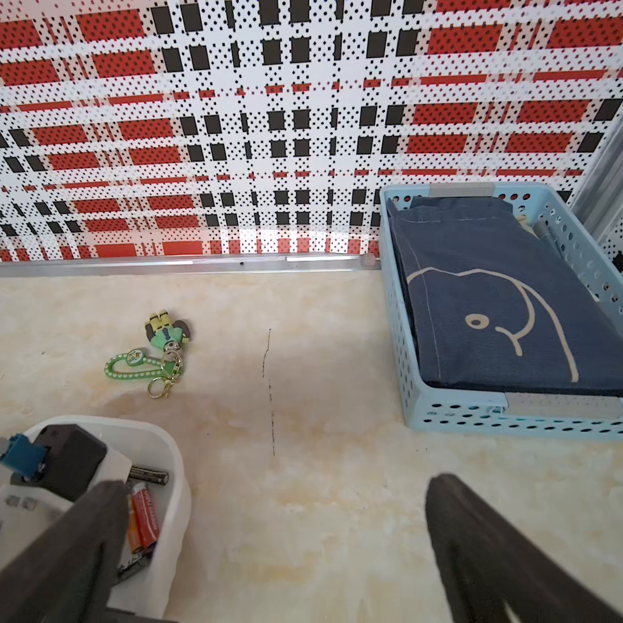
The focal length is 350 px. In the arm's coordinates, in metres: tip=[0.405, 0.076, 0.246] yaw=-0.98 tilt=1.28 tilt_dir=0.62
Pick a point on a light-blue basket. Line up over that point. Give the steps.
Light-blue basket: pixel (546, 415)
Spot straight below the gripper: below the picture
Gap right in the picture ≈ 0.197 m
Gap up in the picture ≈ 0.109 m
Picture right, in the arm's axes = (cos(yaw), sin(yaw)) = (cos(-0.98), sin(-0.98)) = (0.557, -0.830)
Picture up, in the arm's axes = (-sin(yaw), cos(yaw)) = (0.830, 0.557)
Move = gap right × picture right + gap up × picture up = 0.197 × (0.557, -0.830) + 0.109 × (0.830, 0.557) = (0.200, -0.103) m
Target = tip + move = (0.405, 0.076) + (0.200, -0.103) = (0.605, -0.027) m
Length of the move = √(0.200² + (-0.103)²) = 0.225 m
Lined up before the move (within 0.02 m)? 0.225 ≥ 0.02, so no
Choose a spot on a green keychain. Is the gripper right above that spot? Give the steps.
Green keychain: pixel (159, 350)
Spot straight below the gripper: below the picture
Gap right in the picture ≈ -0.159 m
Gap up in the picture ≈ 0.242 m
Picture right, in the arm's axes = (cos(yaw), sin(yaw)) = (cos(-0.98), sin(-0.98)) = (0.557, -0.830)
Picture up, in the arm's axes = (-sin(yaw), cos(yaw)) = (0.830, 0.557)
Move = gap right × picture right + gap up × picture up = -0.159 × (0.557, -0.830) + 0.242 × (0.830, 0.557) = (0.112, 0.267) m
Target = tip + move = (0.405, 0.076) + (0.112, 0.267) = (0.517, 0.343) m
Length of the move = √(0.112² + 0.267²) = 0.290 m
Lined up (within 0.02 m)? 0.290 ≥ 0.02, so no
